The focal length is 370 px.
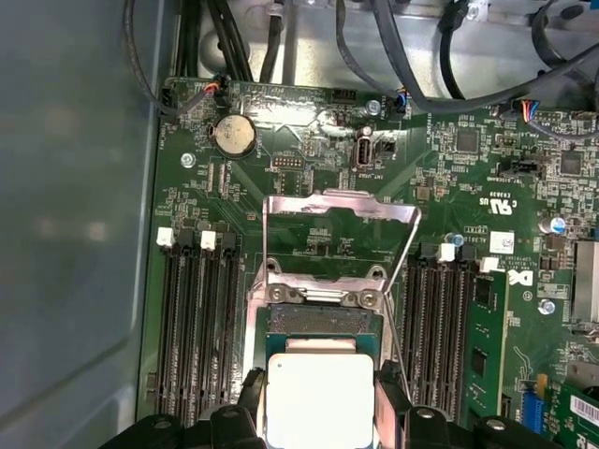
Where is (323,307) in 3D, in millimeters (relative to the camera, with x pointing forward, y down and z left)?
(180, 38, -12)

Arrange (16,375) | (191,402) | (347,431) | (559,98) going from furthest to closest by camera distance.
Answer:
(559,98), (191,402), (347,431), (16,375)

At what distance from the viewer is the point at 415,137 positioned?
19.8 cm

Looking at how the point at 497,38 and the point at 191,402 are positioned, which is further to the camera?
the point at 497,38

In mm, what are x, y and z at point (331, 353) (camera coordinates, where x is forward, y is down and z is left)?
(150, 50, -13)

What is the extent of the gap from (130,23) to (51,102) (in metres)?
0.065

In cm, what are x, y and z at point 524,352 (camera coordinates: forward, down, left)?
(19.7, 6.6, -12.2)

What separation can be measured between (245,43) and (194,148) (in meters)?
0.072

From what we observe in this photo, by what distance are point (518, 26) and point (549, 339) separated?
179 mm

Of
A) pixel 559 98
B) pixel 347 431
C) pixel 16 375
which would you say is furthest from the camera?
pixel 559 98

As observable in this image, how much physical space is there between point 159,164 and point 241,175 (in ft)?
0.140

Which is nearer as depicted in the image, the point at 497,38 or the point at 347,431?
the point at 347,431

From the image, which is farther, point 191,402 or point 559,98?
point 559,98

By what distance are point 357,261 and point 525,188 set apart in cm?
10.0

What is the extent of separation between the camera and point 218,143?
0.188 metres

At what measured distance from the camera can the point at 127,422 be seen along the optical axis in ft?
0.612

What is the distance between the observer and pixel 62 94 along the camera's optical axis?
4.42 inches

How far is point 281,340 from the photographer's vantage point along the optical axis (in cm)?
15.3

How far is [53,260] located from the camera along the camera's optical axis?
11.6 centimetres

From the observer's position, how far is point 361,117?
0.197 metres

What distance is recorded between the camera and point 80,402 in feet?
0.459

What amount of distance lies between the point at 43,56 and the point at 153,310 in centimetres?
12.5

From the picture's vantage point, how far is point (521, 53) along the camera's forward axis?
8.45 inches
